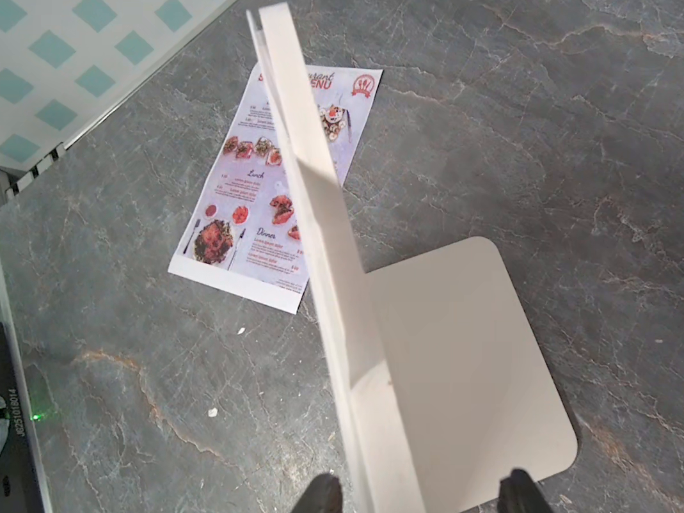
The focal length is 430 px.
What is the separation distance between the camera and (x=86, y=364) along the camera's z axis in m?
0.42

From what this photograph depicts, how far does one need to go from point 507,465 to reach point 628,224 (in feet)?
0.55

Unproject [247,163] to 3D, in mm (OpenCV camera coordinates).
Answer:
(-80, -79, 415)

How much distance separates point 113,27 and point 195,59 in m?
0.13

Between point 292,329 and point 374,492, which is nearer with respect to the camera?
point 374,492

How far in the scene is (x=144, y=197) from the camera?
458mm

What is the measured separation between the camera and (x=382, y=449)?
0.08 m

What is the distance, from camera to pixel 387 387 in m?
0.08

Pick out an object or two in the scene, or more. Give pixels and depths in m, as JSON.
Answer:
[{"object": "white menu holder", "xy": [341, 264], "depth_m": 0.097}]

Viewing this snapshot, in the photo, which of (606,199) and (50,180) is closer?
(606,199)

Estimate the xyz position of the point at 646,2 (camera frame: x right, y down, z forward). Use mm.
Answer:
(235, -183, 296)

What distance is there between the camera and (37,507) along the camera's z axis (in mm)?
392

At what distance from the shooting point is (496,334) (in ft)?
0.89

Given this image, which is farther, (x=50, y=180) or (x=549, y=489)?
(x=50, y=180)

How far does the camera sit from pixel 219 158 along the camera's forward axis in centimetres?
43.2

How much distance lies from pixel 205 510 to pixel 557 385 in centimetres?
26.2

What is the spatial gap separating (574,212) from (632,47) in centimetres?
13.2

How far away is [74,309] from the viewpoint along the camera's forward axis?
1.475 ft
